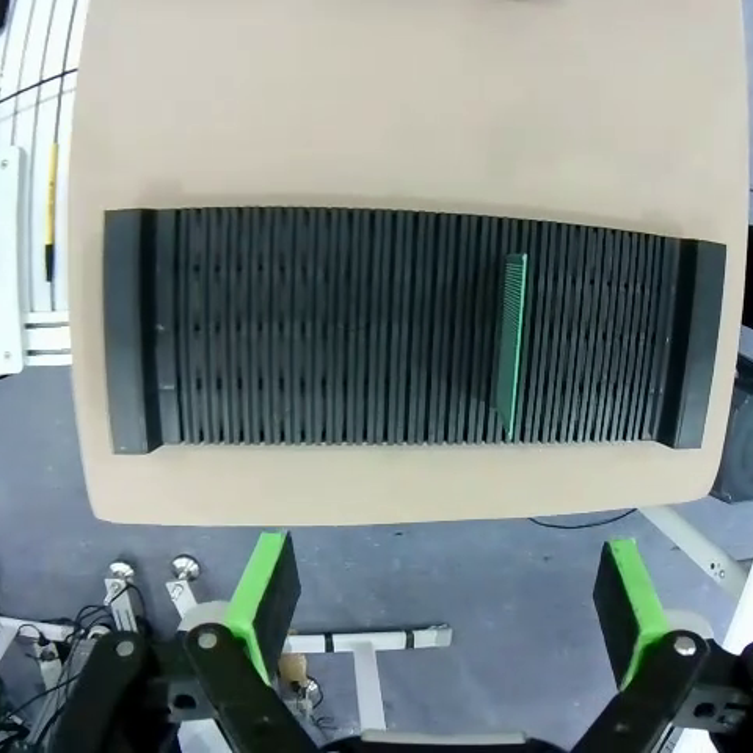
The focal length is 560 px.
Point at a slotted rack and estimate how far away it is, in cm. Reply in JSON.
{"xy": [407, 355], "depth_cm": 42.0}
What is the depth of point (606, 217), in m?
0.442
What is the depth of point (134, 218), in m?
0.335
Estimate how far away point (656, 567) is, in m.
1.670
